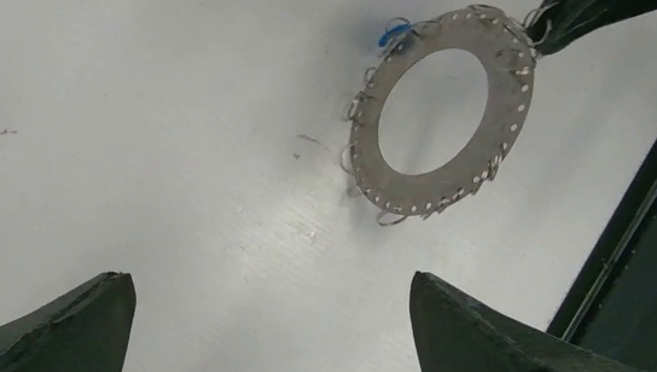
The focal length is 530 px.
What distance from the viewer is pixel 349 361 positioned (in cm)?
37.7

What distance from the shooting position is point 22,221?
0.35 metres

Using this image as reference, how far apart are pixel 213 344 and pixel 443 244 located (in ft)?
0.61

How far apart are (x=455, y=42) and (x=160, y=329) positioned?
27.1 centimetres

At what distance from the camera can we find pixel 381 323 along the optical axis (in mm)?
386

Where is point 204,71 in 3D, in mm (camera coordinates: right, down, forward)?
(-93, -85, 389)

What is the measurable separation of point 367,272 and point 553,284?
0.15m

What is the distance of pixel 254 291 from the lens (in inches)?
14.61

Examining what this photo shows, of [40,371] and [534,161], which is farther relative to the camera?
[534,161]

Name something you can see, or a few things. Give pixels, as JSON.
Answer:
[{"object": "keyring", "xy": [419, 193]}, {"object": "blue key", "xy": [390, 36]}]

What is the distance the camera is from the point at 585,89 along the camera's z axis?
45.3 cm

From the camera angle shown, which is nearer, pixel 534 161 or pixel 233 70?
pixel 233 70

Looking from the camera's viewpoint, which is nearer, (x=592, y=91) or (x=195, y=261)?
(x=195, y=261)

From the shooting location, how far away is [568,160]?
439 millimetres

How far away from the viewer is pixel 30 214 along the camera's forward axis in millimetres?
347

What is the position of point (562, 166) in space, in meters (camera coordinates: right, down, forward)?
(0.184, -0.015, 0.437)

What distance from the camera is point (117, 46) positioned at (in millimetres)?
379

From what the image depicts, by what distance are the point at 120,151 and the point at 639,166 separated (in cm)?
41.1
